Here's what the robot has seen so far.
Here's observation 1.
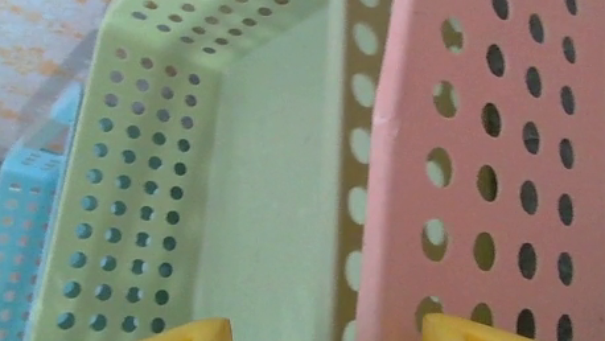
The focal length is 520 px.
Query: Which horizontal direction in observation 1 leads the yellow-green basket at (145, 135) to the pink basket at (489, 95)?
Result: Right
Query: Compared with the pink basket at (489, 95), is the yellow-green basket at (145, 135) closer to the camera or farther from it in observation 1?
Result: Farther
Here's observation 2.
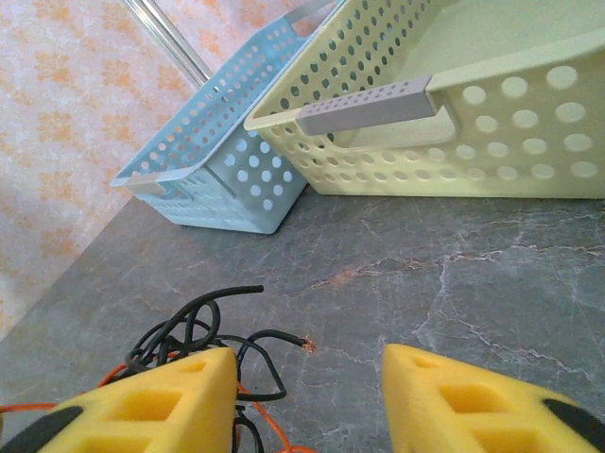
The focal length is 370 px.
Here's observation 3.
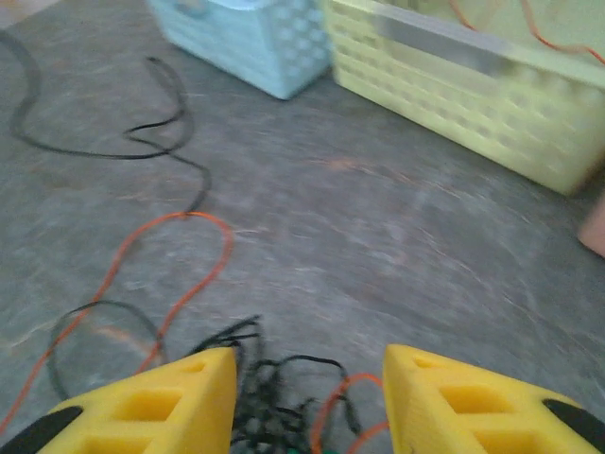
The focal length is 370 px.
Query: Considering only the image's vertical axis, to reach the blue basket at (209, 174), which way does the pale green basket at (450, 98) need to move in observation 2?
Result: Down
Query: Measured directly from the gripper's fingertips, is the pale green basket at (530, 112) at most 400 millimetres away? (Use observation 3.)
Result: Yes
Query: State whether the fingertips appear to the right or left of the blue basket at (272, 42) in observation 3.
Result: Right
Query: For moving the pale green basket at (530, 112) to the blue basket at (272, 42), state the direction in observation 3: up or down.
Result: Up
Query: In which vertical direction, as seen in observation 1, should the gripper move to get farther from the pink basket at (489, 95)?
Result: Down
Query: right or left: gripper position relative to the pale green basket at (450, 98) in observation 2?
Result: Left
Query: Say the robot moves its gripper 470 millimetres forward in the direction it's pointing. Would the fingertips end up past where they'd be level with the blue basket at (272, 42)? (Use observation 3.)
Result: Yes
